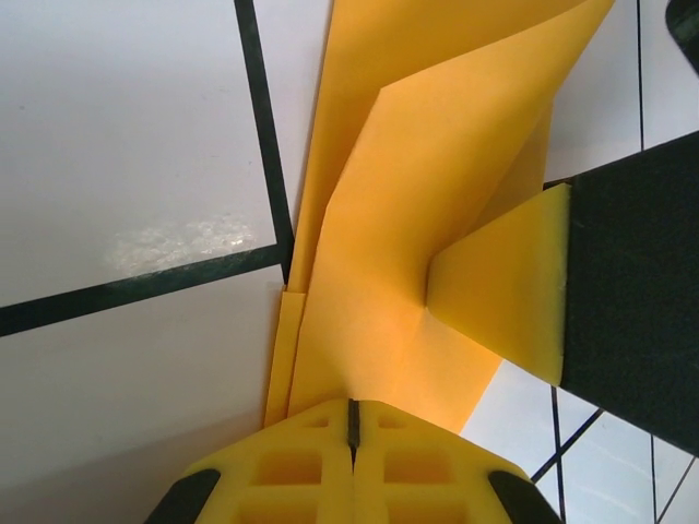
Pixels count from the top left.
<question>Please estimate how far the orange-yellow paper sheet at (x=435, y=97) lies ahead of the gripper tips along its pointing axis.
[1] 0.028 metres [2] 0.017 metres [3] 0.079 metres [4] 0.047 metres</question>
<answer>4</answer>
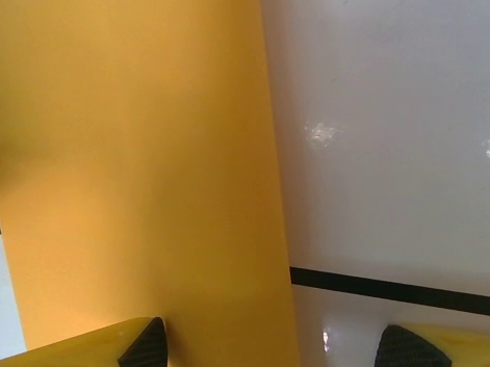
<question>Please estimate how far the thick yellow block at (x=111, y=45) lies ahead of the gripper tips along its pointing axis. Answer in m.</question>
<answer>0.017 metres</answer>
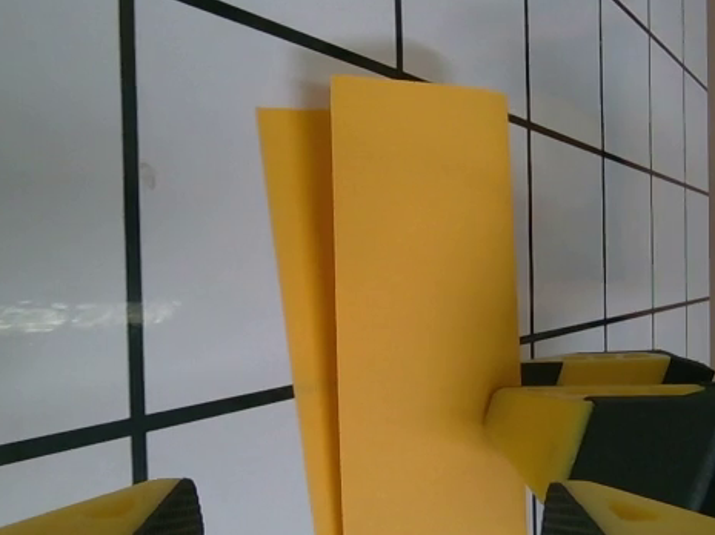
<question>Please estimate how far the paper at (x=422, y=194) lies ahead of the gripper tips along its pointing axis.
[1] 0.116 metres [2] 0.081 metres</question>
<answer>1</answer>
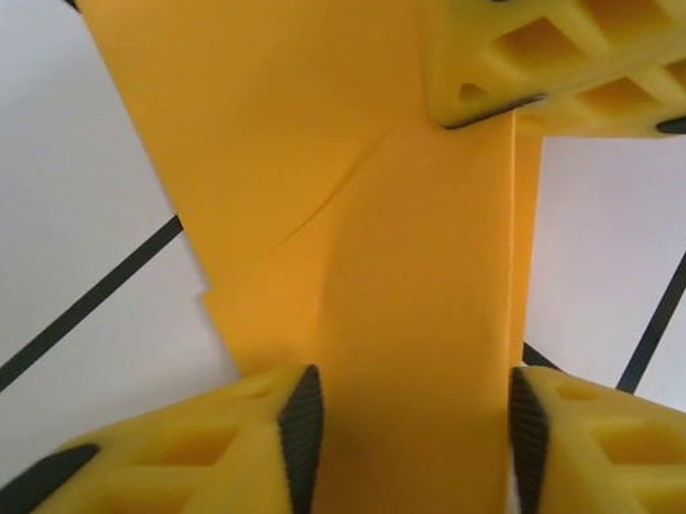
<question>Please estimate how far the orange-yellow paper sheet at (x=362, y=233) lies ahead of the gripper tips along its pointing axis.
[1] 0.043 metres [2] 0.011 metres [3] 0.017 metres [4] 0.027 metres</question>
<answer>4</answer>
